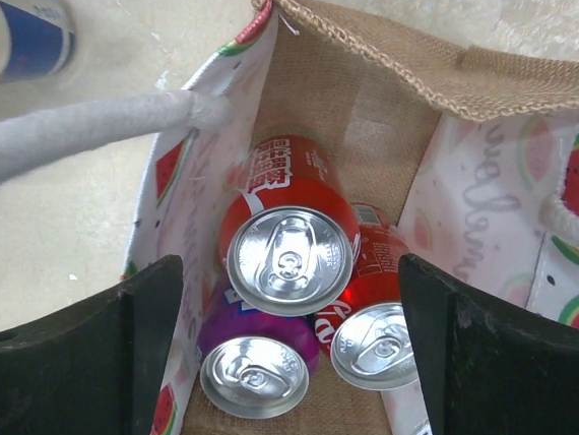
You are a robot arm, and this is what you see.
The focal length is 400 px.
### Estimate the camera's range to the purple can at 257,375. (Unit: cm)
20cm

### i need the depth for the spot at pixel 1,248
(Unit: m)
0.30m

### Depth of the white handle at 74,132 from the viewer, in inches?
3in

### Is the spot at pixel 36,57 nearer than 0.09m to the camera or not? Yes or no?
no

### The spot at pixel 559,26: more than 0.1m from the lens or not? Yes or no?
yes

